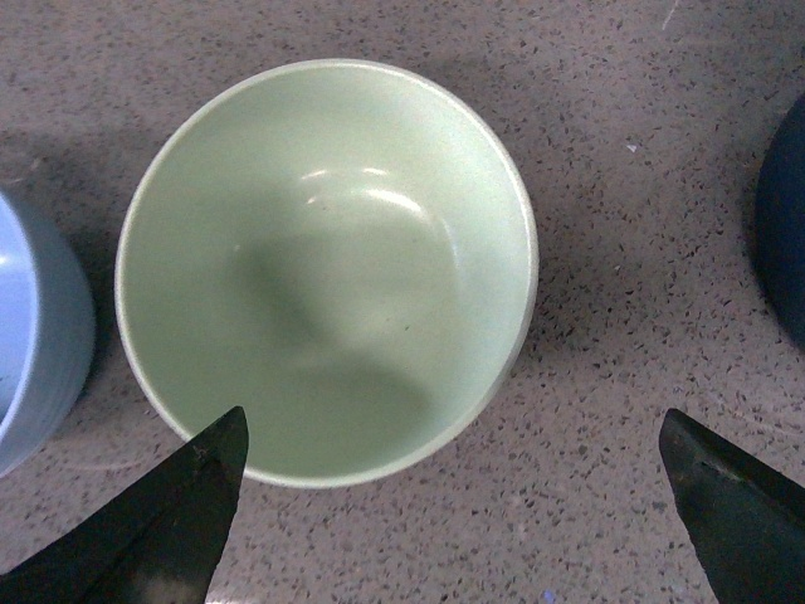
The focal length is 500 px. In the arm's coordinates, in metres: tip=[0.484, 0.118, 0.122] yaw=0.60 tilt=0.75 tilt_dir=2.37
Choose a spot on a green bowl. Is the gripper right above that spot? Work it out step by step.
Green bowl: at (325, 276)
Where the gripper would land: (455, 418)
Offset right in the picture ~ -0.057 m
Offset up in the picture ~ 0.056 m
Picture right, in the arm's axes = (cos(yaw), sin(yaw)) = (cos(0.60), sin(0.60)) = (0.825, 0.565)
Picture up, in the arm's axes = (-sin(yaw), cos(yaw)) = (-0.565, 0.825)
Move = offset right * picture right + offset up * picture up = -0.057 * (0.825, 0.565) + 0.056 * (-0.565, 0.825) = (-0.079, 0.014) m
Goal = tip + move = (0.484, 0.118) + (-0.079, 0.014) = (0.405, 0.132) m
Length of the move = sqrt((-0.079)**2 + 0.014**2) = 0.080 m
Lined up (within 0.02 m)? 0.080 >= 0.02, so no
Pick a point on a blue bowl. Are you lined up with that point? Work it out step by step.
Blue bowl: at (45, 301)
Where the gripper would land: (455, 418)
Offset right in the picture ~ -0.138 m
Offset up in the picture ~ 0.036 m
Picture right, in the arm's axes = (cos(yaw), sin(yaw)) = (cos(0.60), sin(0.60)) = (0.825, 0.565)
Picture up, in the arm's axes = (-sin(yaw), cos(yaw)) = (-0.565, 0.825)
Move = offset right * picture right + offset up * picture up = -0.138 * (0.825, 0.565) + 0.036 * (-0.565, 0.825) = (-0.134, -0.048) m
Goal = tip + move = (0.484, 0.118) + (-0.134, -0.048) = (0.350, 0.070) m
Length of the move = sqrt((-0.134)**2 + (-0.048)**2) = 0.142 m
Lined up (within 0.02 m)? 0.142 >= 0.02, so no
